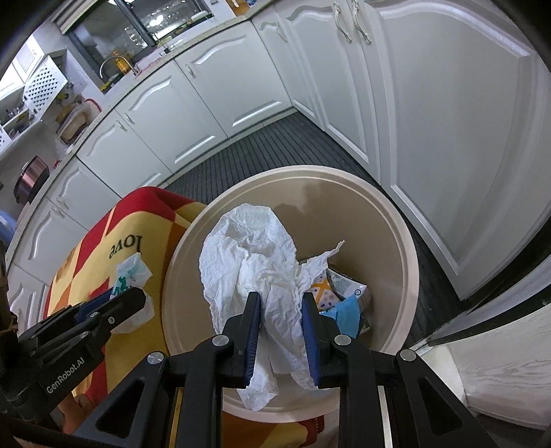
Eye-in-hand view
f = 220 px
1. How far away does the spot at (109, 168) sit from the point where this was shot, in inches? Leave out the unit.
45.1
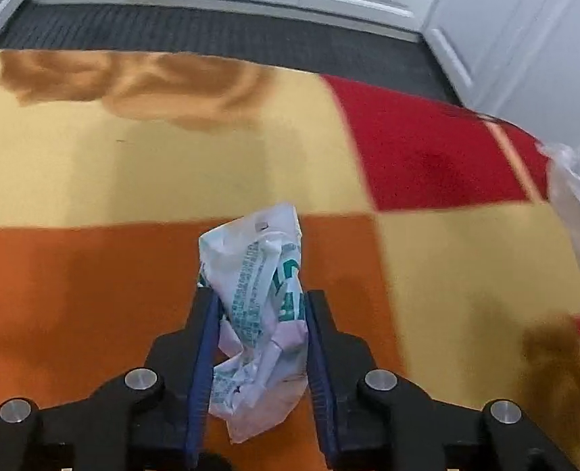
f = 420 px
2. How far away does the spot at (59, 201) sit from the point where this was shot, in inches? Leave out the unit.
6.8
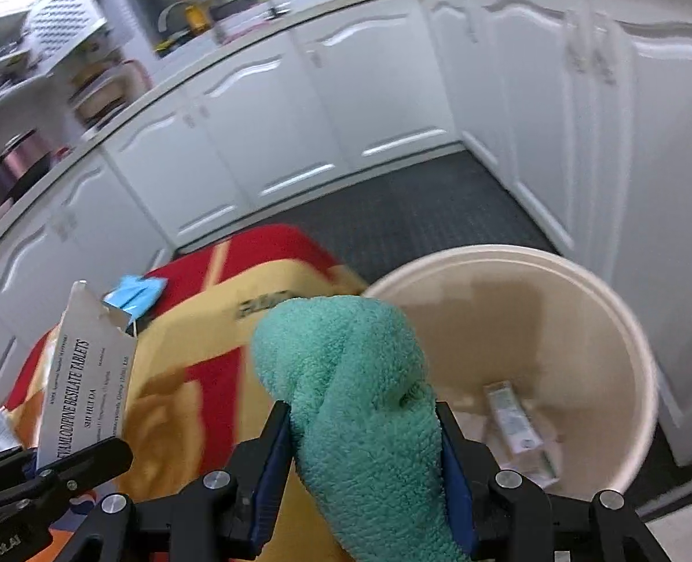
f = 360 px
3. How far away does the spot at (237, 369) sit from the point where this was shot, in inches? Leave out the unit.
9.0
